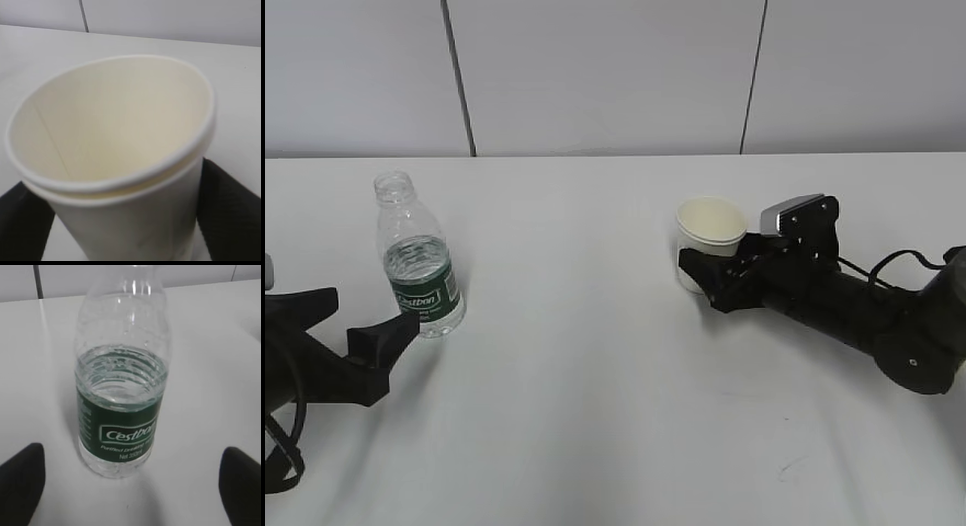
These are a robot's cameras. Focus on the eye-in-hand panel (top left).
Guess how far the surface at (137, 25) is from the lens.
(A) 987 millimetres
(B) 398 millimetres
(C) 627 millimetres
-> (B)
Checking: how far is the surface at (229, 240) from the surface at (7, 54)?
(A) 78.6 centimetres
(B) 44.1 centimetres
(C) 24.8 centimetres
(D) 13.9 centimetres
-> (B)
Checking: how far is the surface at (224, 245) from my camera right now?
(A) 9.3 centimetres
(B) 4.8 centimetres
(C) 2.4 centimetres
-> (A)
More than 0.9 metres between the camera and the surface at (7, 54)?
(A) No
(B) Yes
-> (A)
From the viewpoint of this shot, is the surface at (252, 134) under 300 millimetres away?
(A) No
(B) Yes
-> (B)
